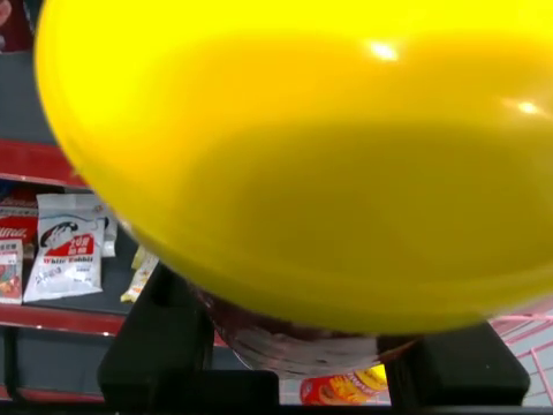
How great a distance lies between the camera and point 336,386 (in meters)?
0.47

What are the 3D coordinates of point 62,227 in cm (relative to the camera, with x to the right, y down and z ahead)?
(-42.2, 4.0, 73.2)

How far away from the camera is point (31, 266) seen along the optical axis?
70.8 centimetres

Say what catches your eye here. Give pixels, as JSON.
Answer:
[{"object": "big yellow lid", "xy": [330, 150]}]

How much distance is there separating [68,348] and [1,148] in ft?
2.69

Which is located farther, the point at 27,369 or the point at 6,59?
the point at 27,369

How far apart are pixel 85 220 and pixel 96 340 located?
0.45m

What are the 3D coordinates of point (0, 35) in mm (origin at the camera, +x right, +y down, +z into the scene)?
(-334, -209, 445)

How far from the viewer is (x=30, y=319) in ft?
2.23

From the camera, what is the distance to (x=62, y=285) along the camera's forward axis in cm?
69.1

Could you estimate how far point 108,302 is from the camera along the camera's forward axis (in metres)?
0.70

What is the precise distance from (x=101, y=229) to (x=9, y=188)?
0.27 m

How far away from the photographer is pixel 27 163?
374 millimetres

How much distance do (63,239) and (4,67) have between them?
367 mm

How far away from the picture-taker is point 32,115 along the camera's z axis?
1.293 feet

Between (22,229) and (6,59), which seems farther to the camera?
(22,229)

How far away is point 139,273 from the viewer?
0.72 meters
